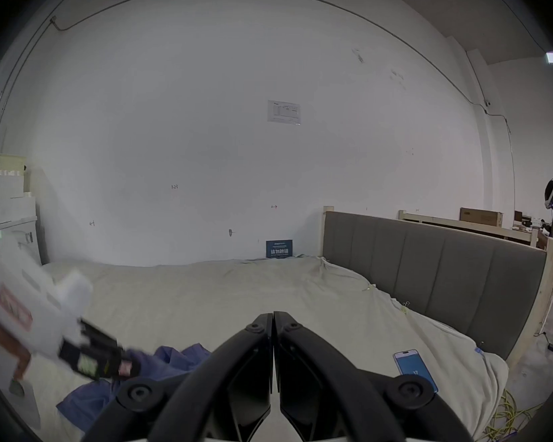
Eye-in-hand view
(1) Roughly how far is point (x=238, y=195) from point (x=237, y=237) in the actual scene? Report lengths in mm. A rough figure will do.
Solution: 251 mm
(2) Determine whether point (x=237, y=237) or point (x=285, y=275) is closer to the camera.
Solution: Point (x=285, y=275)
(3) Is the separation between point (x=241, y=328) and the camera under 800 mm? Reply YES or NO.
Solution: YES
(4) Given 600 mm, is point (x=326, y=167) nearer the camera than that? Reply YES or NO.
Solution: NO
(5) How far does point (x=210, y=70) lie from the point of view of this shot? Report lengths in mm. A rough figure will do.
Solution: 969 mm
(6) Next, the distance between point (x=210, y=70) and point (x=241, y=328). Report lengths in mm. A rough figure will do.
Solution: 1445 mm
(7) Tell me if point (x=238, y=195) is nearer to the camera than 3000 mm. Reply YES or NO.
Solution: YES
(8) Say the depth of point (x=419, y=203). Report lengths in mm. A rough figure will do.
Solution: 1535 mm
